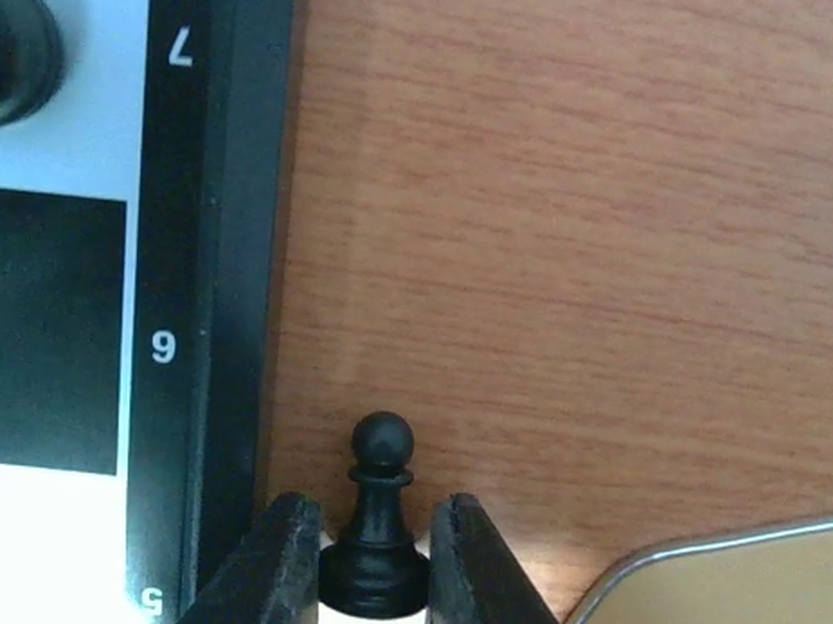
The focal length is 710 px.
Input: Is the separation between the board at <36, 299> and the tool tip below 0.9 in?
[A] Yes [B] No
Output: [B]
